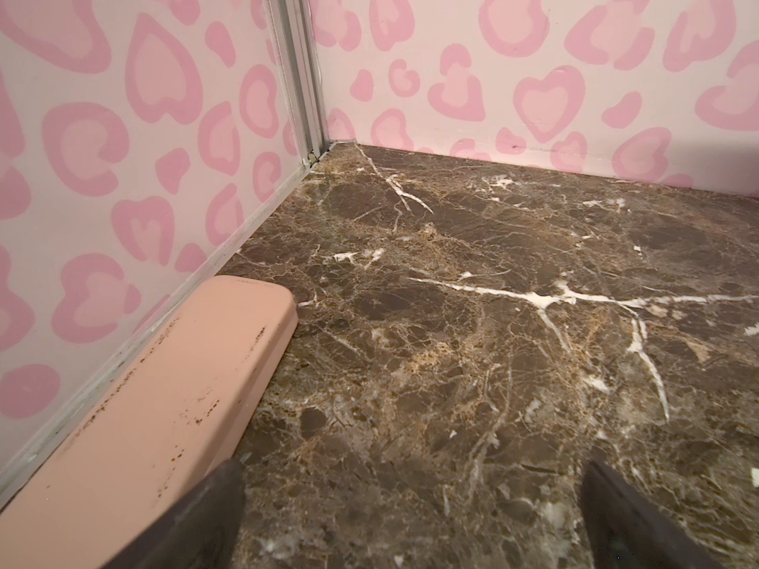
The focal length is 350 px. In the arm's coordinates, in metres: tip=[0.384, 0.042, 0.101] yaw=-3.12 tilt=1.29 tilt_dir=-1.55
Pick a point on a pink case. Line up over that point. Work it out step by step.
Pink case: pixel (138, 443)
Spot straight below the gripper: (405, 563)
Offset right in the picture: about -0.126 m
Offset up in the picture: about 0.039 m
Picture right, in the arm's axes = (cos(yaw), sin(yaw)) = (cos(-3.12), sin(-3.12)) = (-1.000, -0.022)
Picture up, in the arm's axes = (-sin(yaw), cos(yaw)) = (0.022, -1.000)
Move = offset right * picture right + offset up * picture up = -0.126 * (-1.000, -0.022) + 0.039 * (0.022, -1.000) = (0.127, -0.036) m
Target = tip + move = (0.384, 0.042) + (0.127, -0.036) = (0.511, 0.006) m
Distance to move = sqrt(0.127^2 + (-0.036)^2) = 0.132 m
Lined up already (within 0.02 m)? 0.132 >= 0.02, so no
